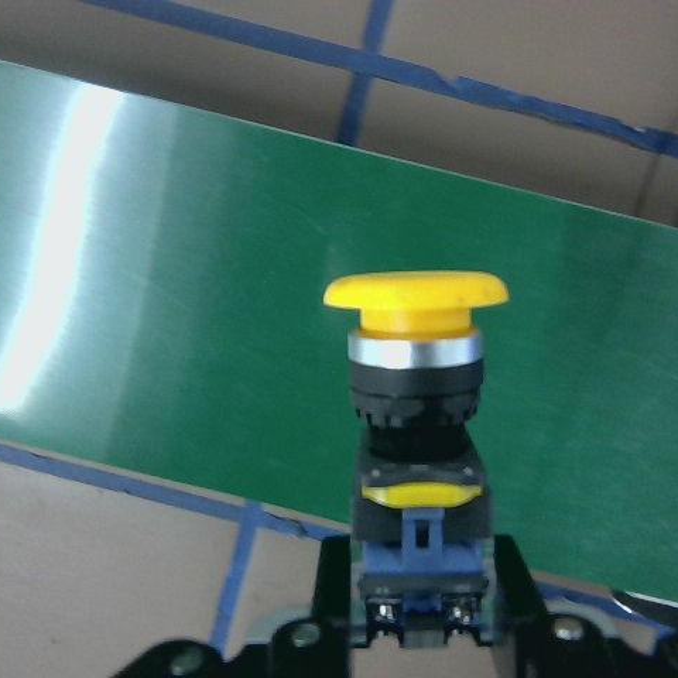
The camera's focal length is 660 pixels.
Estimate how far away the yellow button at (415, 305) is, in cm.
13.8
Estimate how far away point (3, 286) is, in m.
0.260
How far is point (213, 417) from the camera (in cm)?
26.8
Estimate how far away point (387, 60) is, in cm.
30.1
